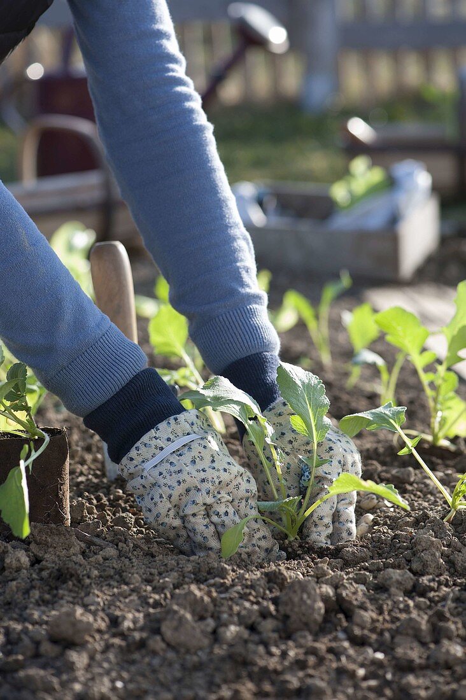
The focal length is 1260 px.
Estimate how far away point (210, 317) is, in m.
1.27
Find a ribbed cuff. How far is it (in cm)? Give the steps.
Location: (97, 372)
Endpoints: (61, 399), (135, 344)
Size in pixels = sqrt((135 - 61)**2 + (399 - 344)**2) = 92 px
Physical size ~ 8.6 cm
Distance = focal length * physical size / size in pixels = 1260 * 8.6 / 92 = 117.8 cm
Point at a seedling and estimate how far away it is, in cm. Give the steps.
Location: (270, 455)
Endpoints: (222, 377), (314, 508)
Size in pixels = sqrt((314 - 222)**2 + (508 - 377)**2) = 160 px
Physical size ~ 14.9 cm
Distance = focal length * physical size / size in pixels = 1260 * 14.9 / 160 = 117.3 cm
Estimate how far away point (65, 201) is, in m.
2.69
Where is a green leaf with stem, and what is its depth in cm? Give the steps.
Location: (305, 410)
Endpoints: (298, 366), (305, 511)
Size in pixels = sqrt((305 - 298)**2 + (511 - 366)**2) = 145 px
Physical size ~ 13.5 cm
Distance = focal length * physical size / size in pixels = 1260 * 13.5 / 145 = 117.3 cm
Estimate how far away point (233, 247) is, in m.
1.28
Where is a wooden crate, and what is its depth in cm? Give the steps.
Location: (345, 245)
Endpoints: (249, 231), (437, 245)
Size in pixels = sqrt((437 - 249)**2 + (245 - 231)**2) = 189 px
Physical size ~ 39.3 cm
Distance = focal length * physical size / size in pixels = 1260 * 39.3 / 189 = 262.0 cm
